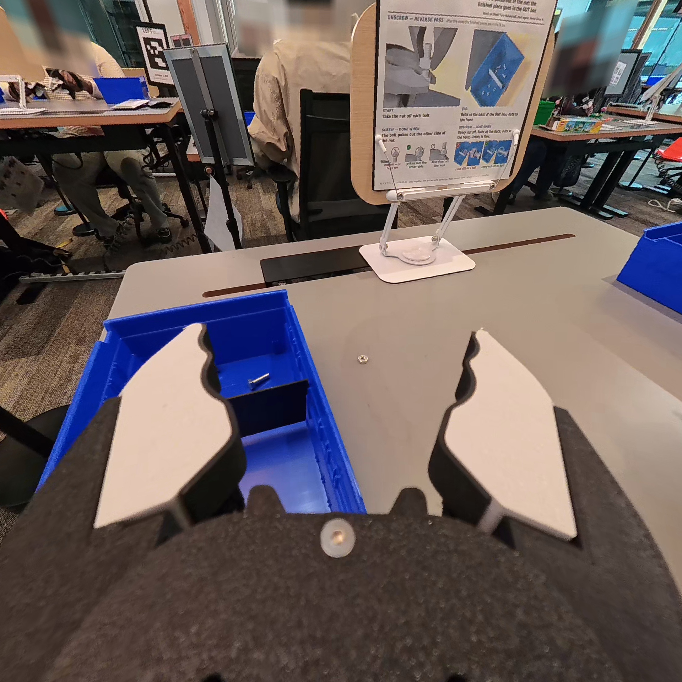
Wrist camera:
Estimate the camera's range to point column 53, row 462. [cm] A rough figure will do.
I'd estimate 21 centimeters.
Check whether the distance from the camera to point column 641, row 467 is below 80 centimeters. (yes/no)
Yes.
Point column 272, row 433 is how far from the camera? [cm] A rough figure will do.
It's about 34 centimeters away.
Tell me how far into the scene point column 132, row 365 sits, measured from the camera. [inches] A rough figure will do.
Estimated at 14 inches.
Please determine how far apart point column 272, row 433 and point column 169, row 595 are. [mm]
Around 312 millimeters.
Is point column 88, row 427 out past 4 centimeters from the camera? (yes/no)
Yes.
